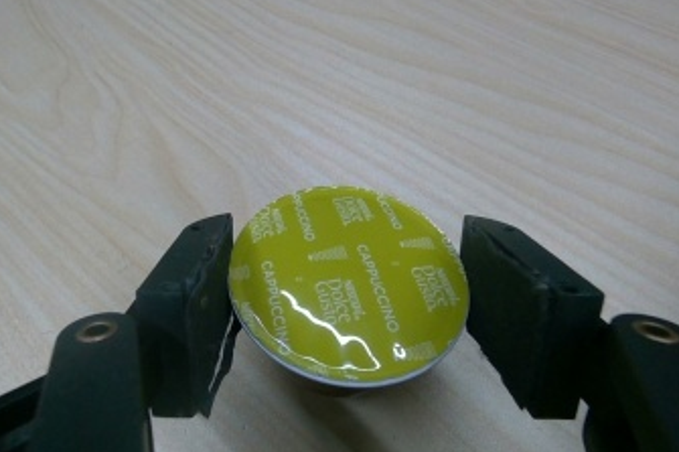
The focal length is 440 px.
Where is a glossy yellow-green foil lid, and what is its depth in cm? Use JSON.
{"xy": [349, 286], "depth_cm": 8.1}
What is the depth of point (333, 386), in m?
0.071
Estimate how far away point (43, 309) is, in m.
0.136
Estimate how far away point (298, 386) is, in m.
0.121
